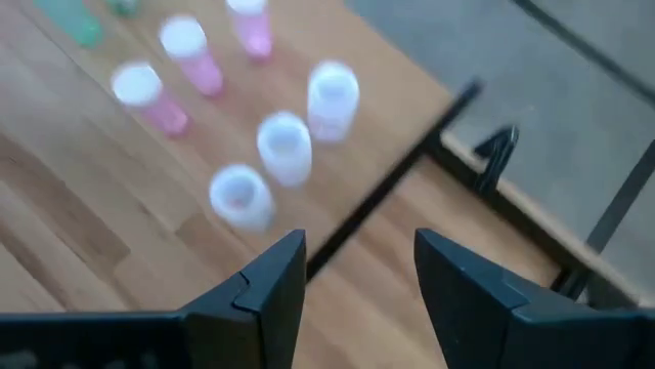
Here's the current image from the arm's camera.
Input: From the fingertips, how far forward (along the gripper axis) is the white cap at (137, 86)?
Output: 4.3 inches.
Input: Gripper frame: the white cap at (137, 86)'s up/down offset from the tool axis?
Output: 1.6 inches up.
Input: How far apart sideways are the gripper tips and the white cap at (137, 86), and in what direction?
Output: 5.1 inches left.
